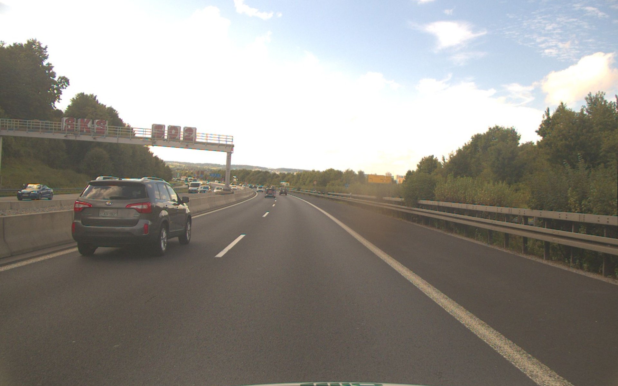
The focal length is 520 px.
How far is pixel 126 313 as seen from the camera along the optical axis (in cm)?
648

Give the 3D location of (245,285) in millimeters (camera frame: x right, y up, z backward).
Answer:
(-1104, -1468, -8377)

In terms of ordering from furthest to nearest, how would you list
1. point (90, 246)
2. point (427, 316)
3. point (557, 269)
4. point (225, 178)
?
point (225, 178)
point (557, 269)
point (90, 246)
point (427, 316)

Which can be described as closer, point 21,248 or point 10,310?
point 10,310

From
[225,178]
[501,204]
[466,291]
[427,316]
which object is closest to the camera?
[427,316]

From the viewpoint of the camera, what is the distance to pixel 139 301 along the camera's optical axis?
712 cm

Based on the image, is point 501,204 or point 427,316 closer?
point 427,316

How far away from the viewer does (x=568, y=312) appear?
6812mm

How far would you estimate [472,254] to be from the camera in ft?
42.6

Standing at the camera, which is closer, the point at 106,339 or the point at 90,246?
the point at 106,339

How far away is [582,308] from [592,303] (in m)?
0.46

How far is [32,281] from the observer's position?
8.50 meters

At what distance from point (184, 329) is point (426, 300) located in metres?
3.47

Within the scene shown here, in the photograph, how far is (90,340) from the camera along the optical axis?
5288 mm

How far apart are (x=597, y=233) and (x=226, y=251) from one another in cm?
875

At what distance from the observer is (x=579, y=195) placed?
12747mm

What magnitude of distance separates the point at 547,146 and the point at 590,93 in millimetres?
12531

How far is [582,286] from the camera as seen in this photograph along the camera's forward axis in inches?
340

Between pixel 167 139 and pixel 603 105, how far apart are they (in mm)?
48791

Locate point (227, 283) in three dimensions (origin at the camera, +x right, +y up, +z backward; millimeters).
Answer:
(-1439, -1487, -8674)

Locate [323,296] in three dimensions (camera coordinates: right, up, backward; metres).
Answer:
(0.14, -1.48, -7.62)

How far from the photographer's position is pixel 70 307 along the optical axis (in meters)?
6.76

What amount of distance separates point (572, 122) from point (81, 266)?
167 ft
